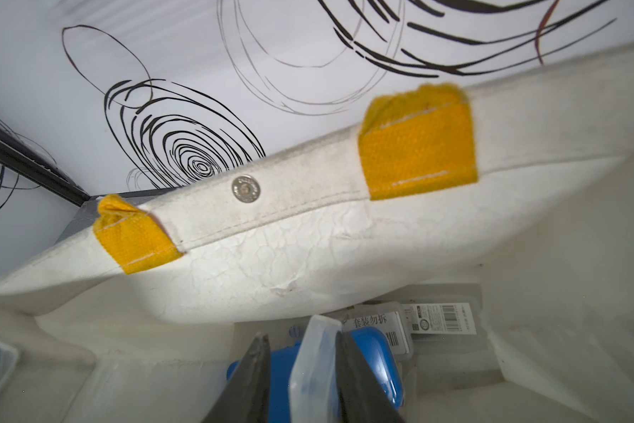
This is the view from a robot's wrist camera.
In this picture, the labelled packet at 441,321 is left of the gripper or right?
A: right B: left
Answer:
A
Is the gripper going to be short of the labelled packet at 441,321 even after moving 0.17 m in the direction it points?
A: Yes B: No
Answer:
B
